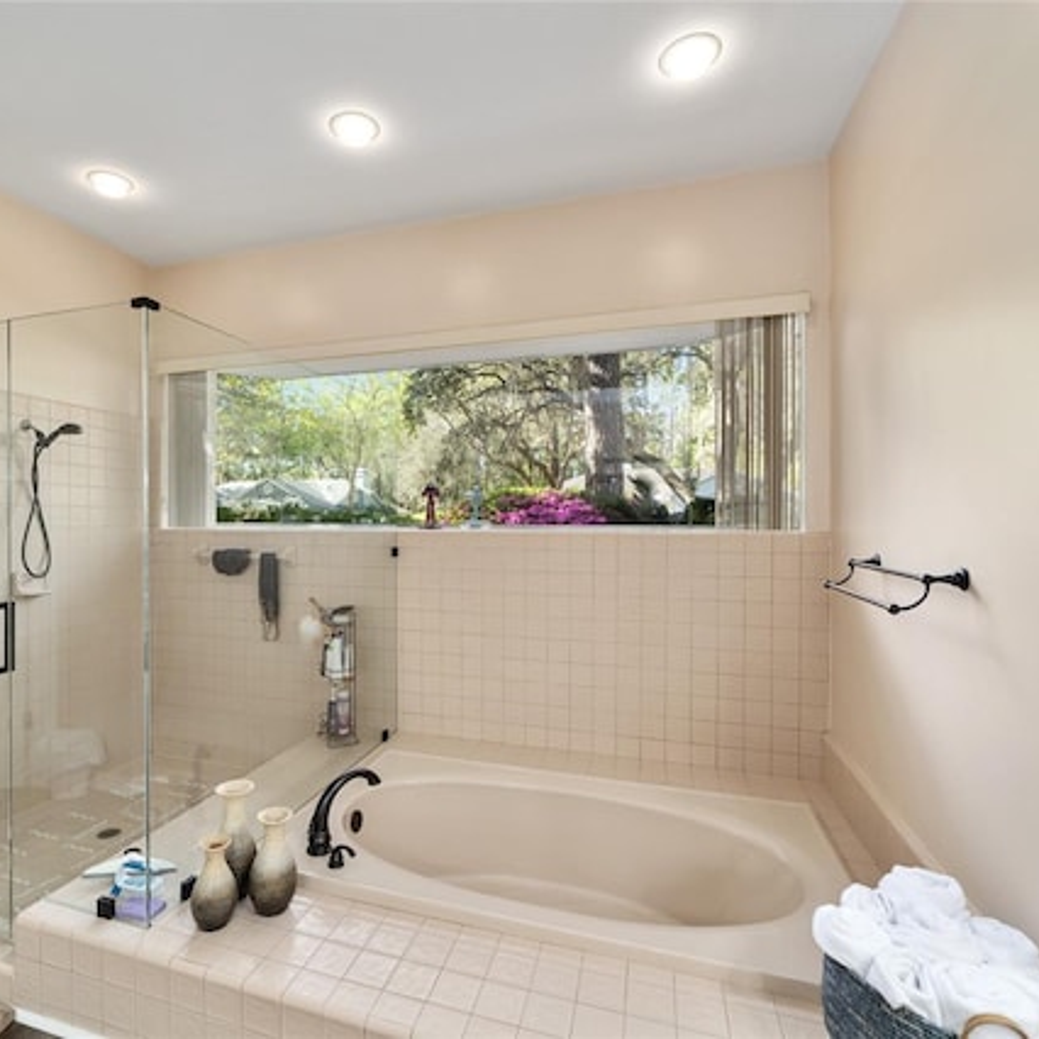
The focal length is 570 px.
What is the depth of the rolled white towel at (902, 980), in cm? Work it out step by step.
Opposite edges: (861, 976), (941, 1017)
Actual size ≈ 14.2 cm
Size in the image = sqrt((941 - 861)^2 + (1017 - 976)^2) = 90 px
Depth = focal length * actual size / size in the image = 570 * 14.2 / 90 = 89.9 cm
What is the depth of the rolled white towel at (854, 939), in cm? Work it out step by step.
Opposite edges: (812, 915), (881, 954)
Actual size ≈ 13.7 cm
Size in the image = sqrt((881 - 812)^2 + (954 - 915)^2) = 79 px
Depth = focal length * actual size / size in the image = 570 * 13.7 / 79 = 98.8 cm
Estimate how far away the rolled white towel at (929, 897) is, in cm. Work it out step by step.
Opposite edges: (875, 886), (971, 909)
Actual size ≈ 18.5 cm
Size in the image = sqrt((971 - 875)^2 + (909 - 886)^2) = 99 px
Depth = focal length * actual size / size in the image = 570 * 18.5 / 99 = 106.5 cm
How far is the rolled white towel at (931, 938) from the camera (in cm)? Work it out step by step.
Opposite edges: (894, 939), (978, 940)
Actual size ≈ 14.5 cm
Size in the image = sqrt((978 - 894)^2 + (940 - 939)^2) = 84 px
Depth = focal length * actual size / size in the image = 570 * 14.5 / 84 = 98.4 cm
